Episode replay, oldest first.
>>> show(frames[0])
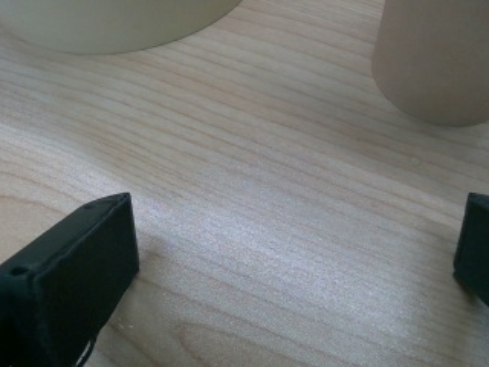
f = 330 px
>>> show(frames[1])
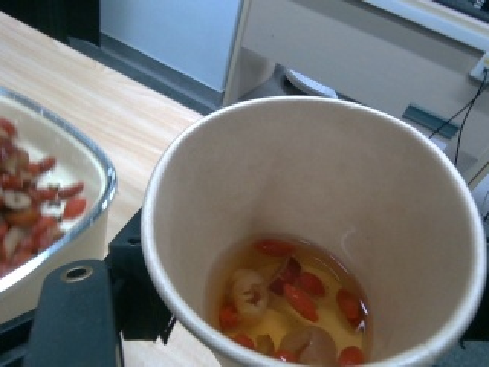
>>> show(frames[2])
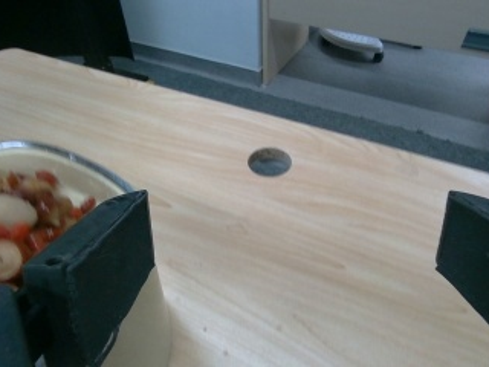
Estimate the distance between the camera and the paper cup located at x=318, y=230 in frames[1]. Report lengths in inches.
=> Roughly 5.2 inches.
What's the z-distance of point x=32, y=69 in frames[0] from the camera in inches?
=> I'd estimate 5.5 inches.
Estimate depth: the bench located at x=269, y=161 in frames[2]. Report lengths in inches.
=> Roughly 15.0 inches from the viewpoint.
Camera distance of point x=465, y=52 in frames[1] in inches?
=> Roughly 43.8 inches from the viewpoint.
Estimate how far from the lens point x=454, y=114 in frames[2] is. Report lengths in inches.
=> 56.0 inches from the camera.
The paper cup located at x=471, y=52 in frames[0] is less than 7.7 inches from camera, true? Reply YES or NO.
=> YES
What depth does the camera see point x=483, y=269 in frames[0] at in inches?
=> It's 2.9 inches away.
